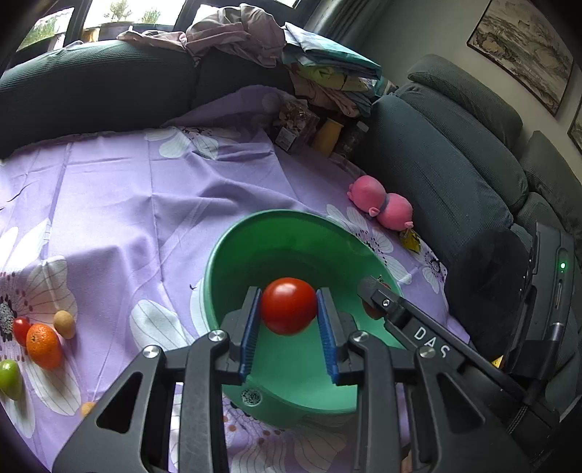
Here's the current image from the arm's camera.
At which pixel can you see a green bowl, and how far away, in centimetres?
(276, 233), 23.7 centimeters
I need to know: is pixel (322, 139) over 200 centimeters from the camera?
no
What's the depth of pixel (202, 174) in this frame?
31.3 centimeters
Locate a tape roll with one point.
I can't answer that: there isn't a tape roll in the photo.
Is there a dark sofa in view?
yes
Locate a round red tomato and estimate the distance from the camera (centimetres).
(288, 305), 10.5 centimeters
